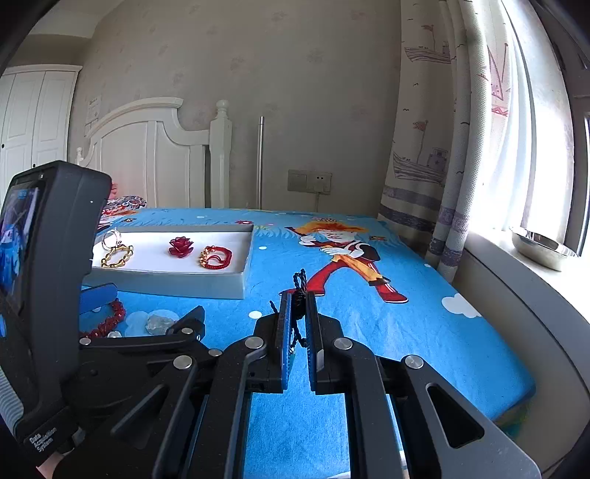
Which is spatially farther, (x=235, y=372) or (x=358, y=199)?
(x=358, y=199)

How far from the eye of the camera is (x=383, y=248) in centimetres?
40.5

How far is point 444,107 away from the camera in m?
0.42

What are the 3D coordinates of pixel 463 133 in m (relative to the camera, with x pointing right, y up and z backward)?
(0.279, 0.185, -0.272)

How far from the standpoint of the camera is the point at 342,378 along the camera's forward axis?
6.6cm

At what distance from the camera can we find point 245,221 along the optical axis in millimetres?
521

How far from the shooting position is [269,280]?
0.919 feet

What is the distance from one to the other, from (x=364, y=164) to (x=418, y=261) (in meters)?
0.59

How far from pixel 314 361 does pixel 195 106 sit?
118.1 centimetres

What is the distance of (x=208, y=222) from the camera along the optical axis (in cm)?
50.3

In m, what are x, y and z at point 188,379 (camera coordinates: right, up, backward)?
(-0.035, -0.044, -0.058)

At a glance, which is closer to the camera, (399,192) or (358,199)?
(399,192)

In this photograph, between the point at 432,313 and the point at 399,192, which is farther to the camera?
the point at 399,192

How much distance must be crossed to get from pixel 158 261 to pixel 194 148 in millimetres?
801

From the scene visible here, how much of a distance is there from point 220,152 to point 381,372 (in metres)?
0.97

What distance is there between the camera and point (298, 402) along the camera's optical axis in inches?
4.97

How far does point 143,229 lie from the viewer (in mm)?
358
